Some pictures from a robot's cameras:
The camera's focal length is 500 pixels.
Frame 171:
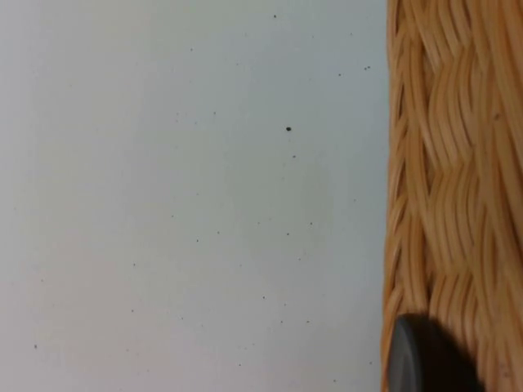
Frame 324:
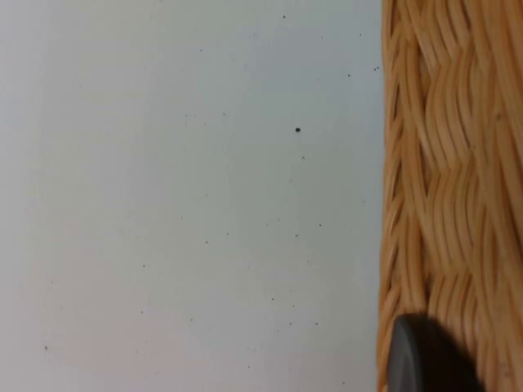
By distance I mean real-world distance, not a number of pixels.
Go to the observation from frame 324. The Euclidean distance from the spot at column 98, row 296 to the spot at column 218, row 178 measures 7 cm.
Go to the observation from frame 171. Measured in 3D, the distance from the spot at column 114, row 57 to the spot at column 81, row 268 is 9 cm.
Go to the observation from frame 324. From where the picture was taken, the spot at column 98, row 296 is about 20 cm away.
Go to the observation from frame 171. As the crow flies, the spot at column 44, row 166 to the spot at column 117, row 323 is 7 cm.
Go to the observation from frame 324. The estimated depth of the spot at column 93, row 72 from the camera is 21 cm.
